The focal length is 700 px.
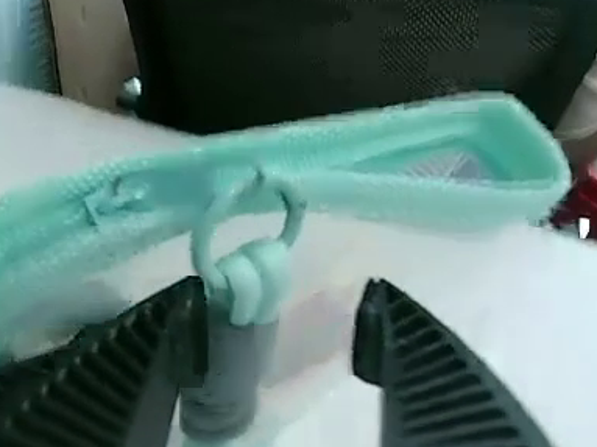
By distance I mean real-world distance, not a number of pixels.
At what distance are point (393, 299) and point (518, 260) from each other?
37.9cm

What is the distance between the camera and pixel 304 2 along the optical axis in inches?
22.22

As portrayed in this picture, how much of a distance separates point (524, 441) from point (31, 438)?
6.3cm

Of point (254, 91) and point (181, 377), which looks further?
point (254, 91)

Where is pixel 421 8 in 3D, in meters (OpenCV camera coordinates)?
(0.093, -0.163, 0.536)

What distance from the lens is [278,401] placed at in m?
0.343

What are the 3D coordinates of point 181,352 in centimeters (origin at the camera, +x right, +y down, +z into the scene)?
(-2.0, 2.2, 12.0)

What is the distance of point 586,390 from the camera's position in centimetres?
39.8

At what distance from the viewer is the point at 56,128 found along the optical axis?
51.2 cm

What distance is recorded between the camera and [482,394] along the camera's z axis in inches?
4.06

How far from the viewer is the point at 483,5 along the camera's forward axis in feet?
1.715

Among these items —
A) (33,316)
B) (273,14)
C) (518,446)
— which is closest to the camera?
(518,446)

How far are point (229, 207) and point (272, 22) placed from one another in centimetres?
49.4

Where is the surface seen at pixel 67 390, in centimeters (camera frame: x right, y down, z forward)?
(-3.1, 2.3, 9.5)

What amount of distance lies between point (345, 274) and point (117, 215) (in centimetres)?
32.0

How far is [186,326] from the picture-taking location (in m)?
0.119

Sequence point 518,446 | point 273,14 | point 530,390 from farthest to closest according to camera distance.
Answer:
point 273,14, point 530,390, point 518,446

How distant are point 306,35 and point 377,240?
8.24 inches

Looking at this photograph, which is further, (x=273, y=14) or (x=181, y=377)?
(x=273, y=14)

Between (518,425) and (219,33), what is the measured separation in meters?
0.571

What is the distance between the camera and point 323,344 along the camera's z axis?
0.381 m

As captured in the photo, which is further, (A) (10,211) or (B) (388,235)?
(B) (388,235)

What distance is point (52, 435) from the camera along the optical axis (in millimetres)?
88
